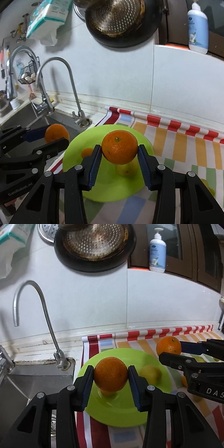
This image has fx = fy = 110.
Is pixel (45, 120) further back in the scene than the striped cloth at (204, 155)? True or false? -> True
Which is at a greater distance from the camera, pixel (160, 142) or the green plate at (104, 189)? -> Pixel (160, 142)
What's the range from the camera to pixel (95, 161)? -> Around 8.9 cm
